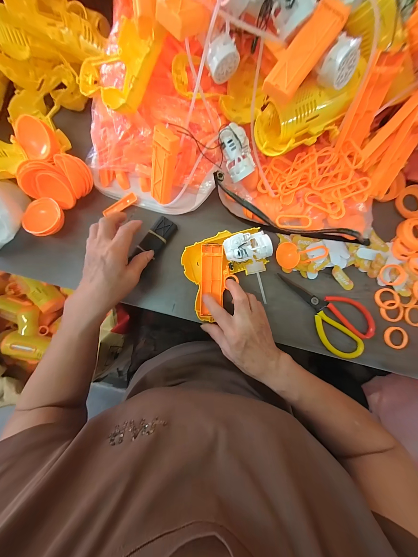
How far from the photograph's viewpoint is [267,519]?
159 mm

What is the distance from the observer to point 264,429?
0.726ft

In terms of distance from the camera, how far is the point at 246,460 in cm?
19.4

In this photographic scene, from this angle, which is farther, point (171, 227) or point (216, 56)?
point (171, 227)

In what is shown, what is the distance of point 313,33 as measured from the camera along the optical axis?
21.5 centimetres

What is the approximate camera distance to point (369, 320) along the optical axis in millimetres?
340

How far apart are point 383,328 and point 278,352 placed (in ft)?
0.663

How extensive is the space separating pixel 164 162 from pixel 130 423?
0.314m

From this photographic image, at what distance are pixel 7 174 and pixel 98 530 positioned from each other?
1.386 feet

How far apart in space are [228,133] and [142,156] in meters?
0.136

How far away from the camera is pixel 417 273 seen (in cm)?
34.8

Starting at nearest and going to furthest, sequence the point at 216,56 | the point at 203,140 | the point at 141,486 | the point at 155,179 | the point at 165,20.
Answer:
the point at 141,486 → the point at 165,20 → the point at 216,56 → the point at 203,140 → the point at 155,179

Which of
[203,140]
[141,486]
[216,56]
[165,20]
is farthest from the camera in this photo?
[203,140]

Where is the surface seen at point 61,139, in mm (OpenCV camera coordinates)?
(-236, -222, 331)

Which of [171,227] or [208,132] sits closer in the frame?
[208,132]

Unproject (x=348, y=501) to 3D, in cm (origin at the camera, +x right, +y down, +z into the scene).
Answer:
(12.0, 19.1, 17.7)

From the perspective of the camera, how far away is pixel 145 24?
0.718 ft

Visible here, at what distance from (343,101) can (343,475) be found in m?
0.427

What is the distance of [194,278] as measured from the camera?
332mm

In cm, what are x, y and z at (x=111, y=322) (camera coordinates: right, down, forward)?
(-21.8, 9.7, 46.1)

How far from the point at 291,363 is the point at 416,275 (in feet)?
0.896

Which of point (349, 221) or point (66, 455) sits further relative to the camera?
point (349, 221)

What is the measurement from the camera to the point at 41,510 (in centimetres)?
14.8
